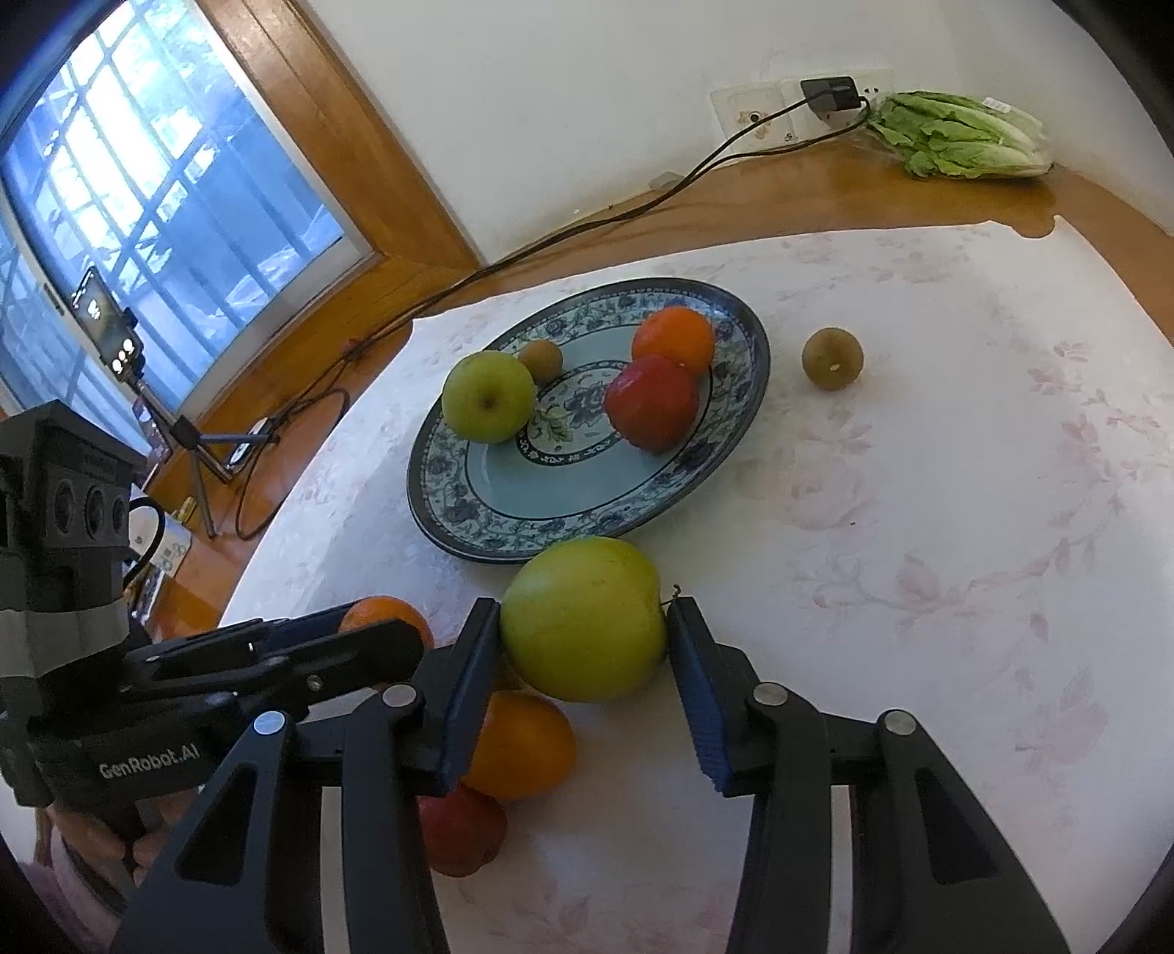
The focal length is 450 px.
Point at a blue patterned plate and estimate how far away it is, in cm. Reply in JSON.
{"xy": [564, 478], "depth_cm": 18.3}
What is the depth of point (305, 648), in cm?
10.8
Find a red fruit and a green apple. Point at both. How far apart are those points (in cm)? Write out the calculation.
Red fruit: pixel (650, 402), depth ≈ 15.1 cm
Green apple: pixel (585, 634), depth ≈ 10.0 cm
Gap across the image ≈ 6.7 cm
Depth gap = 15.1 − 10.0 = 5.1 cm
Total distance = √(gap across the image² + depth gap²) = √(6.7² + 5.1²) = 8.4 cm
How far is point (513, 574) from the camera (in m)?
0.169
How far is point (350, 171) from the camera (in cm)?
35.5
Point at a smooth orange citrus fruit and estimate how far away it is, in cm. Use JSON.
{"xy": [523, 756], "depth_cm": 9.8}
